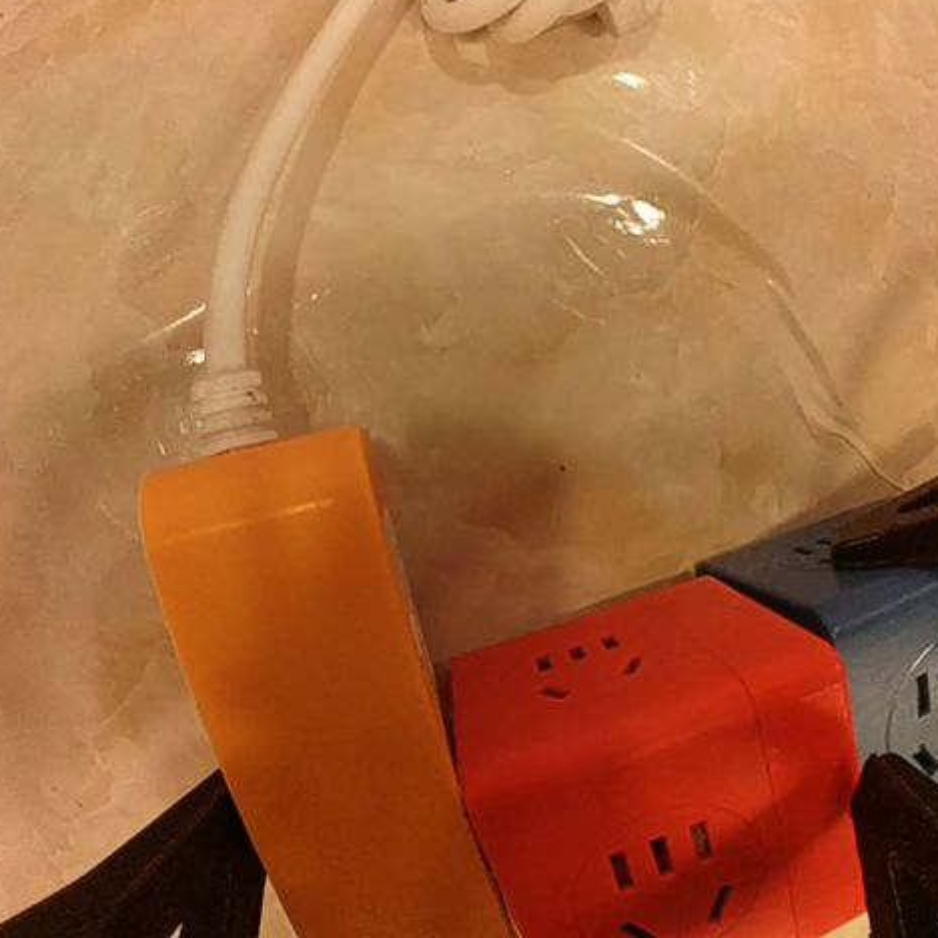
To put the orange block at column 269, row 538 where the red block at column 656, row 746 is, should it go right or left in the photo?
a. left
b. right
b
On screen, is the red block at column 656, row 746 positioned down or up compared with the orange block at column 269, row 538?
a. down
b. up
a
